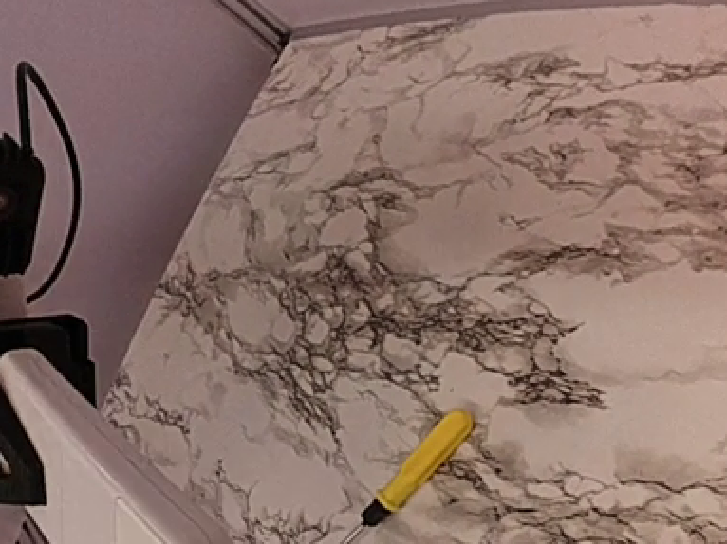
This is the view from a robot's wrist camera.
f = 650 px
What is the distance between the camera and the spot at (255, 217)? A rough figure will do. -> 68 cm
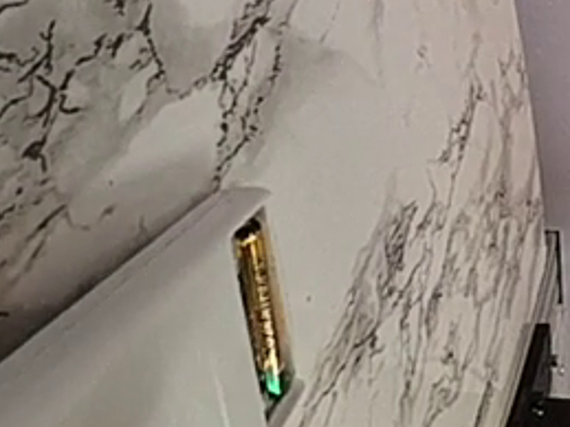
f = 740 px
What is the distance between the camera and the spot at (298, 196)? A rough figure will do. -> 21 cm
